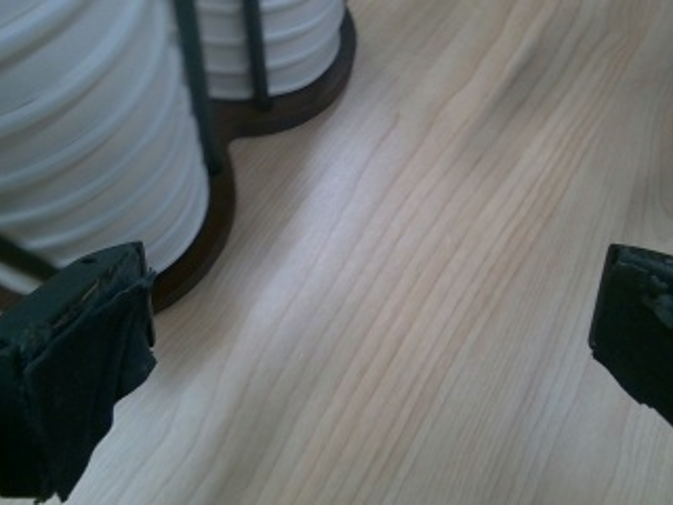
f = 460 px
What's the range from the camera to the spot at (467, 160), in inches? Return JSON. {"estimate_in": 8.3}
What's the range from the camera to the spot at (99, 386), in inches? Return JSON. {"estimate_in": 2.8}
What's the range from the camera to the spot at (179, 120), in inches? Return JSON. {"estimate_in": 5.1}
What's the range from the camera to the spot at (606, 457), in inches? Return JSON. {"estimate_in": 6.5}
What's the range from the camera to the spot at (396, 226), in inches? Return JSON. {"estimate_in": 7.6}
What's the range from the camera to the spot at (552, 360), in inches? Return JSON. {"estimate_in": 7.0}
